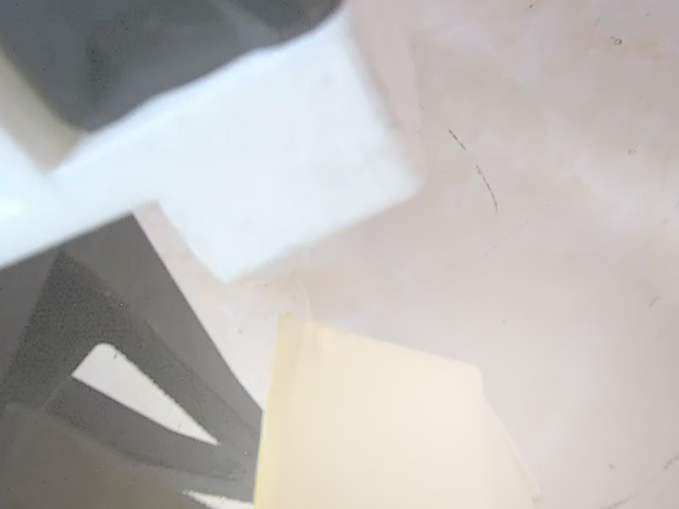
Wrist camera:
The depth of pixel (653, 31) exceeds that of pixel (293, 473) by 16cm.
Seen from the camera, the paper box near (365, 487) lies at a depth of 10cm.
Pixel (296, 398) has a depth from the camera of 10cm.
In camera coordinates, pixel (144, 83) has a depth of 6cm.
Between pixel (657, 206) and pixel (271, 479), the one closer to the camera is pixel (271, 479).
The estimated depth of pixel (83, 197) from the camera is 6cm.
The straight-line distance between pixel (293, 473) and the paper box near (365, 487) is 1cm.
